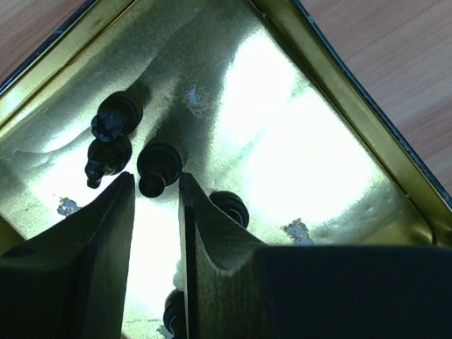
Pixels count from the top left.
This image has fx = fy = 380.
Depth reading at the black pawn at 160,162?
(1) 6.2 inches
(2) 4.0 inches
(1)
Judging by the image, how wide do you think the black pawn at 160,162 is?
0.9 inches
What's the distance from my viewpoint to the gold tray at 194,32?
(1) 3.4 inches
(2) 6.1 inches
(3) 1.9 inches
(2)
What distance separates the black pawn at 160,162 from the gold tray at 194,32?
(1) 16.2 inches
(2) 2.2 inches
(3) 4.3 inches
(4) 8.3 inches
(2)
